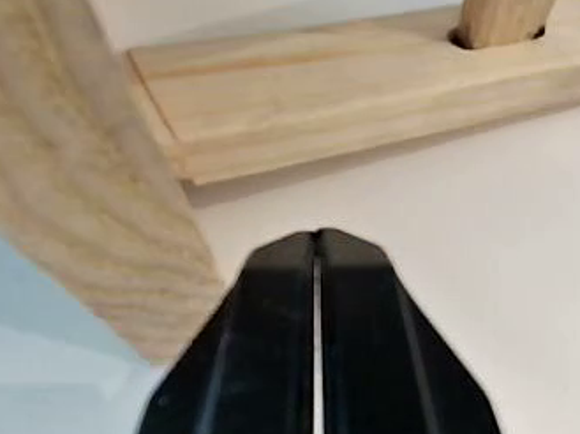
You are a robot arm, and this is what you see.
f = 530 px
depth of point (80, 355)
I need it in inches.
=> 5
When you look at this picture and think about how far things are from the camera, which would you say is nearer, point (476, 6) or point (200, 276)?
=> point (200, 276)
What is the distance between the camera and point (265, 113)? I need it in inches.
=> 6
